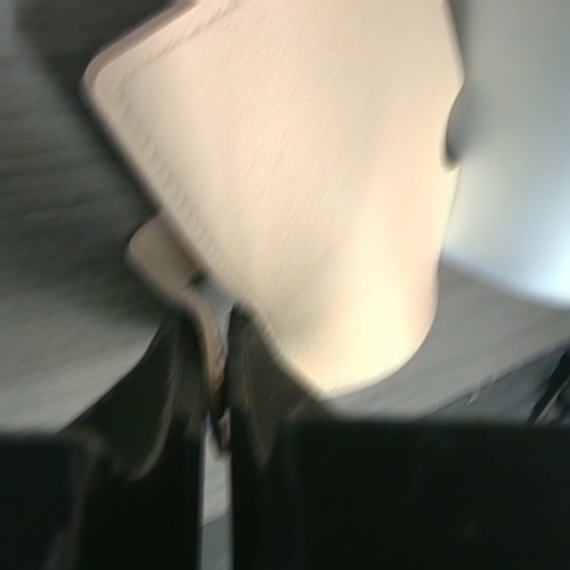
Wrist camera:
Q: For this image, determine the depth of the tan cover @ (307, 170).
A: About 0.11 m from the camera.
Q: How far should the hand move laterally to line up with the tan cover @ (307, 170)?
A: Just about 0.02 m to the right.
